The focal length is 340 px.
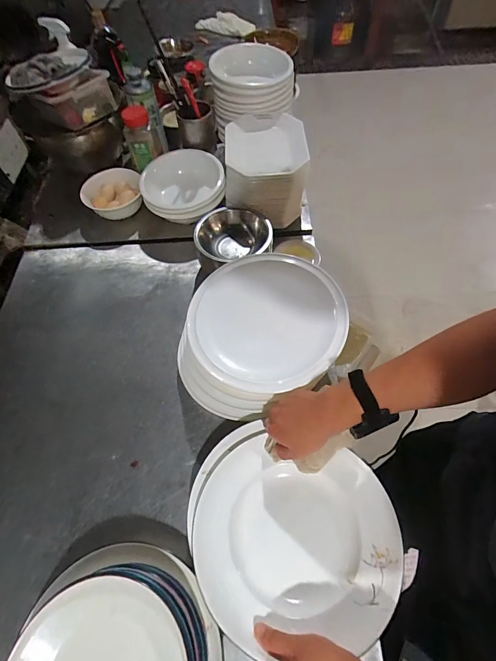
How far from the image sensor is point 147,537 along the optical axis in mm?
583

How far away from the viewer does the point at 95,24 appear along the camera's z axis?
103.9 cm

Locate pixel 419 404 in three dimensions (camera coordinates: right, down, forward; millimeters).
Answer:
(218, 94, 430)

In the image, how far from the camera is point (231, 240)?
835 mm

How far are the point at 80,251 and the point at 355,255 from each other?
1.719 metres

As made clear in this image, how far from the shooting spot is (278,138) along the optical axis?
92.0cm

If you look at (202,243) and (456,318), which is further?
(456,318)

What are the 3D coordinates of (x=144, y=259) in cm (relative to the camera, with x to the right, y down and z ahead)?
(-28.3, -19.6, 93.0)

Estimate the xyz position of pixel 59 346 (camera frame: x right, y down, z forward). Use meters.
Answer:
(-0.445, 0.039, 0.801)

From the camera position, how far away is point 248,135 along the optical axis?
2.953 ft

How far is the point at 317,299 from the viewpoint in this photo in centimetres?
66.3

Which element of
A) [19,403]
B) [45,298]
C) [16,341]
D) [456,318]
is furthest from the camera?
[456,318]

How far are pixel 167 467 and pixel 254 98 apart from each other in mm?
939

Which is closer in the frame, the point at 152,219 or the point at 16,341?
the point at 16,341

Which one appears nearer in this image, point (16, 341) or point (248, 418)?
point (248, 418)

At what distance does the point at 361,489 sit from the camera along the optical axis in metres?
0.537

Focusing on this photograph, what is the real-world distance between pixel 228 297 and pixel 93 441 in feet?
1.331

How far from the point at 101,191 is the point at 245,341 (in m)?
0.709

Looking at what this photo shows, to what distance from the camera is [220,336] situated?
633 millimetres

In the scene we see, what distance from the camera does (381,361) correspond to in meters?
1.570

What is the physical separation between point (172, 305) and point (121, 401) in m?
0.263

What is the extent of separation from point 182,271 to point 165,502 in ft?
1.778

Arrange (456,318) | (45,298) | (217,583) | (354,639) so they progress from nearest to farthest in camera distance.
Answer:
1. (354,639)
2. (217,583)
3. (45,298)
4. (456,318)
